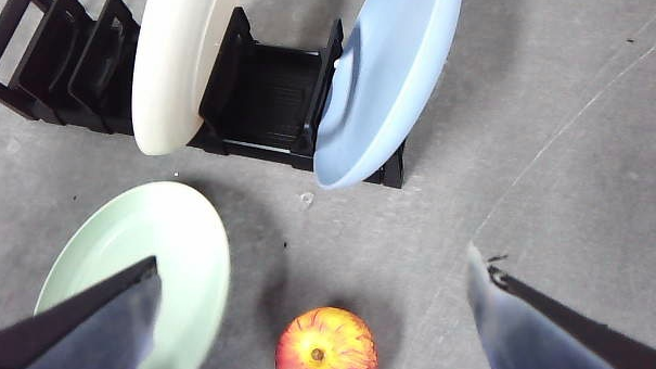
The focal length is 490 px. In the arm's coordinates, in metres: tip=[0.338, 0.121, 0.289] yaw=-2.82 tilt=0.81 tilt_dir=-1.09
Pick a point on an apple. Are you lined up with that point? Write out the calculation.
Apple: pixel (326, 356)
Going straight down, the gripper lands at: (366, 345)
Offset right in the image ~ -0.027 m
Offset up in the image ~ -0.007 m
Image right, in the arm's axes = (cos(yaw), sin(yaw)) = (cos(-2.82), sin(-2.82)) = (-0.949, -0.316)
Image up, in the arm's axes = (-sin(yaw), cos(yaw)) = (0.316, -0.949)
Move = offset right * image right + offset up * image up = -0.027 * (-0.949, -0.316) + (-0.007) * (0.316, -0.949) = (0.023, 0.015) m
Target = tip + move = (0.338, 0.121) + (0.023, 0.015) = (0.361, 0.136) m
Distance to move = sqrt(0.023**2 + 0.015**2) = 0.027 m
Lined up (within 0.02 m)? 0.027 >= 0.02, so no
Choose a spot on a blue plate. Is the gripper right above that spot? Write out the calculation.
Blue plate: pixel (390, 56)
Going straight down, the gripper lands at: (366, 345)
Offset right in the image ~ 0.028 m
Offset up in the image ~ 0.208 m
Image right, in the arm's axes = (cos(yaw), sin(yaw)) = (cos(-2.82), sin(-2.82)) = (-0.949, -0.316)
Image up, in the arm's axes = (-sin(yaw), cos(yaw)) = (0.316, -0.949)
Move = offset right * image right + offset up * image up = 0.028 * (-0.949, -0.316) + 0.208 * (0.316, -0.949) = (0.039, -0.206) m
Target = tip + move = (0.338, 0.121) + (0.039, -0.206) = (0.377, -0.085) m
Distance to move = sqrt(0.039**2 + (-0.206)**2) = 0.210 m
Lined up (within 0.02 m)? 0.210 >= 0.02, so no
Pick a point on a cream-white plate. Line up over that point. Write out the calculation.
Cream-white plate: pixel (184, 30)
Going straight down, the gripper lands at: (366, 345)
Offset right in the image ~ -0.097 m
Offset up in the image ~ 0.173 m
Image right, in the arm's axes = (cos(yaw), sin(yaw)) = (cos(-2.82), sin(-2.82)) = (-0.949, -0.316)
Image up, in the arm's axes = (-sin(yaw), cos(yaw)) = (0.316, -0.949)
Move = offset right * image right + offset up * image up = -0.097 * (-0.949, -0.316) + 0.173 * (0.316, -0.949) = (0.147, -0.134) m
Target = tip + move = (0.338, 0.121) + (0.147, -0.134) = (0.485, -0.013) m
Distance to move = sqrt(0.147**2 + (-0.134)**2) = 0.199 m
Lined up before moving (within 0.02 m)? 0.199 >= 0.02, so no
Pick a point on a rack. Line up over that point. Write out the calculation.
Rack: pixel (271, 105)
Going straight down, the gripper lands at: (366, 345)
Offset right in the image ~ -0.085 m
Offset up in the image ~ 0.219 m
Image right, in the arm's axes = (cos(yaw), sin(yaw)) = (cos(-2.82), sin(-2.82)) = (-0.949, -0.316)
Image up, in the arm's axes = (-sin(yaw), cos(yaw)) = (0.316, -0.949)
Move = offset right * image right + offset up * image up = -0.085 * (-0.949, -0.316) + 0.219 * (0.316, -0.949) = (0.150, -0.181) m
Target = tip + move = (0.338, 0.121) + (0.150, -0.181) = (0.488, -0.060) m
Distance to move = sqrt(0.150**2 + (-0.181)**2) = 0.235 m
Lined up before moving (within 0.02 m)? 0.235 >= 0.02, so no
